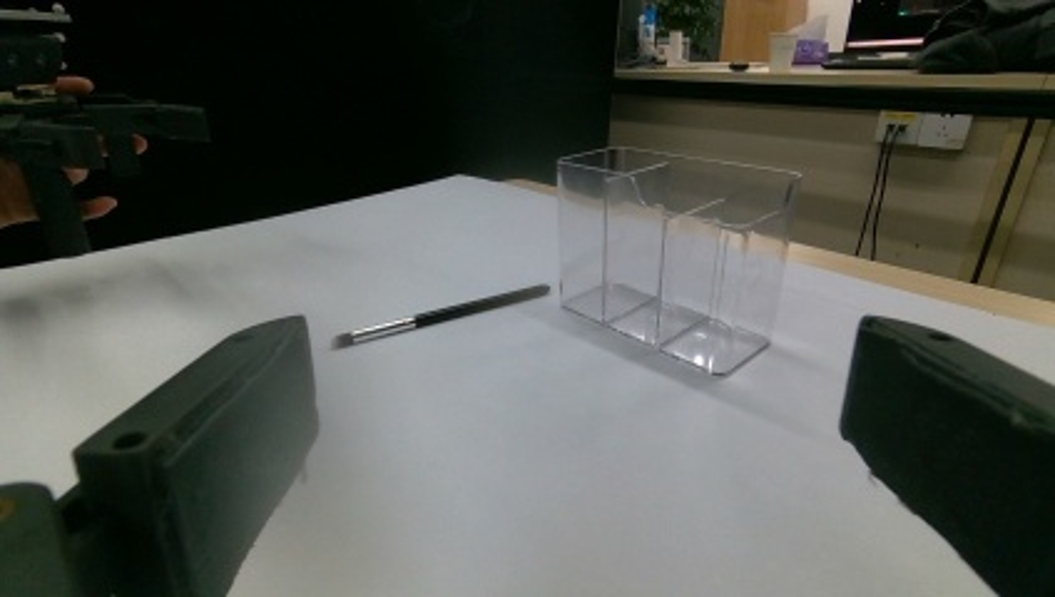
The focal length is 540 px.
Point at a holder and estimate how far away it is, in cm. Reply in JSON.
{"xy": [675, 257], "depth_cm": 28.1}
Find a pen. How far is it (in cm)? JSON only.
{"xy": [444, 312], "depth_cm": 36.0}
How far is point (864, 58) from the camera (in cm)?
148.3
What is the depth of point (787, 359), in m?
0.299
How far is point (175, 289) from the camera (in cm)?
42.6
